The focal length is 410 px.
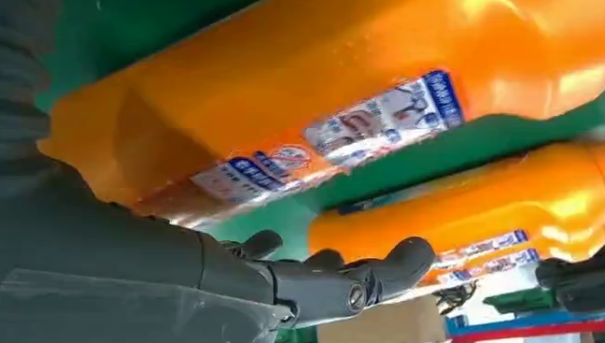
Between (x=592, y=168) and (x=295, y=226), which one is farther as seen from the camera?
(x=295, y=226)

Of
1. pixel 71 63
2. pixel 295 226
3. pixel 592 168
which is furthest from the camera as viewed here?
pixel 295 226

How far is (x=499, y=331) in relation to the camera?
2066 mm

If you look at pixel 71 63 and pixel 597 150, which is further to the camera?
pixel 597 150

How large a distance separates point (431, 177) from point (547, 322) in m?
2.139

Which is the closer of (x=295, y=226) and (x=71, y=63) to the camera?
(x=71, y=63)

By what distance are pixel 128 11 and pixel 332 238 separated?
24.4 centimetres

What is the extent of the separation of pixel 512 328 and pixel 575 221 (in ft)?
6.997

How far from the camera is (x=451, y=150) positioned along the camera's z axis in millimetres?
291

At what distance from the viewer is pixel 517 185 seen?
279mm

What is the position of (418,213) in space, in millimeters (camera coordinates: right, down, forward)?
(91, 33, 313)

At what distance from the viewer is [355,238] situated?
33.7 centimetres

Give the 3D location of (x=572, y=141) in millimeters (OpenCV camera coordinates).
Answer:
(201, -22, 285)

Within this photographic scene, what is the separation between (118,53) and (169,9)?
0.117ft

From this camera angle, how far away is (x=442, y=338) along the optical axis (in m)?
0.833

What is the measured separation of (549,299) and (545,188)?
215.0cm

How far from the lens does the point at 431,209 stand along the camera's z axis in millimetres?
308

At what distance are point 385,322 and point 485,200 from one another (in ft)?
1.925

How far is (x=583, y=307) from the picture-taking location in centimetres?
73.3

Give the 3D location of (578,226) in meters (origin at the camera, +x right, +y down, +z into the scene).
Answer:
(0.199, 0.040, 0.277)

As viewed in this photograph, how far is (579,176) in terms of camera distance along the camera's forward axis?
26.5 centimetres

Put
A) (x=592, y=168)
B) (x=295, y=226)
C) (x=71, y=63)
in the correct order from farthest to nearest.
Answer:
1. (x=295, y=226)
2. (x=592, y=168)
3. (x=71, y=63)

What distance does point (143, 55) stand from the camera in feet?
0.588
